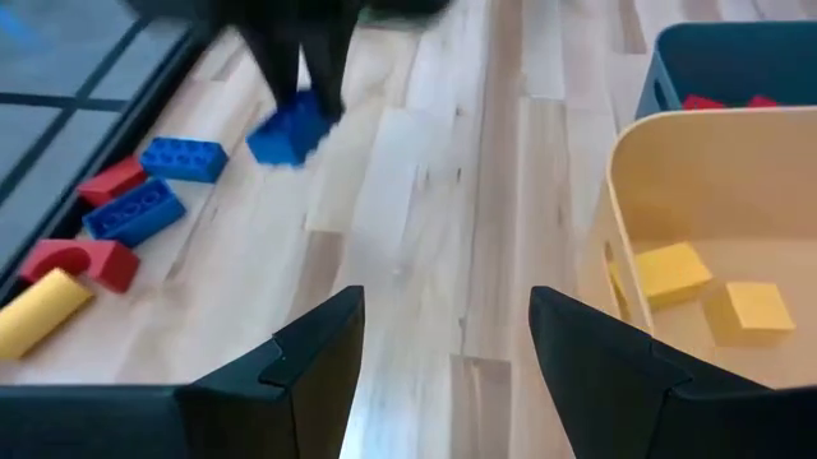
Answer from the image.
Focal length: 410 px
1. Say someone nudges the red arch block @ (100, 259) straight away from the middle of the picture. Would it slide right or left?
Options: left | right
left
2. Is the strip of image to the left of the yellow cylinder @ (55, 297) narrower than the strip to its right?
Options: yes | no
yes
